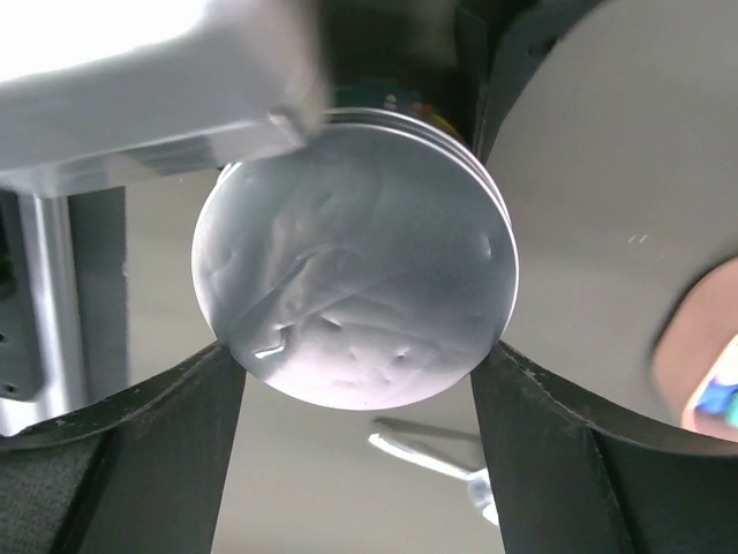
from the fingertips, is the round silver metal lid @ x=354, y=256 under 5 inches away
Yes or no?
yes
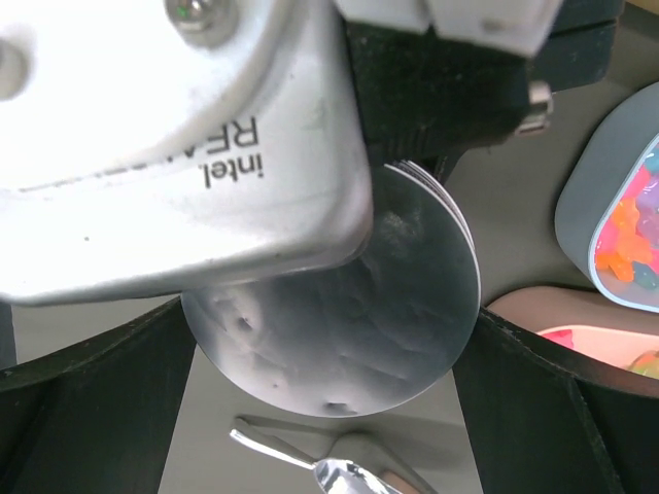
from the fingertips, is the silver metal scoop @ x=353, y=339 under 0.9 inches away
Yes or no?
no
